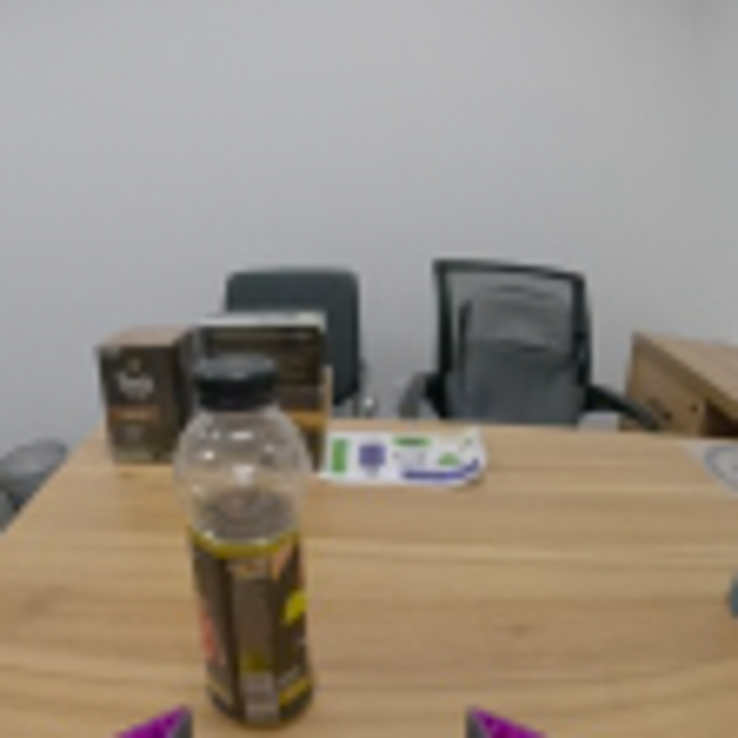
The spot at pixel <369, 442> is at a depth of 0.741 m.
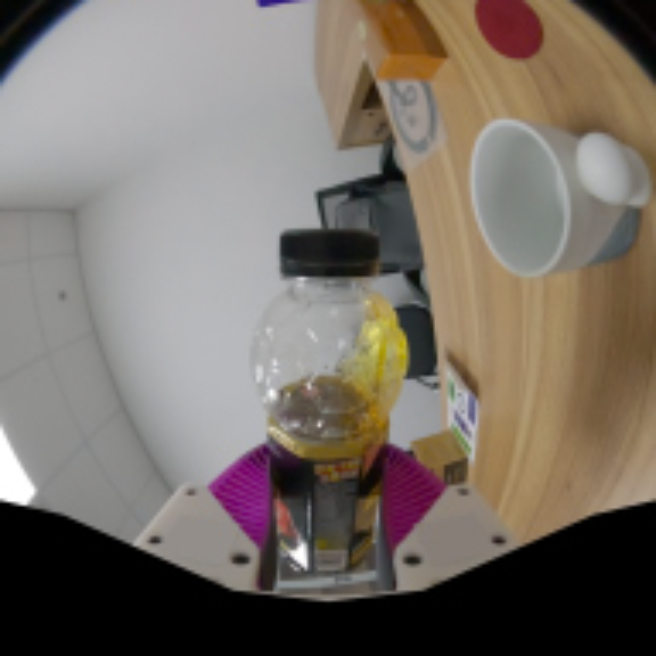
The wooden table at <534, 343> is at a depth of 0.253 m.
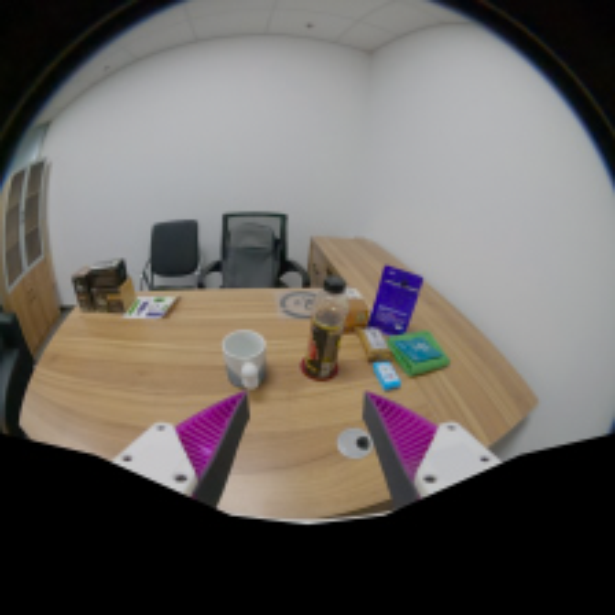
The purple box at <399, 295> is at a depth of 0.658 m.
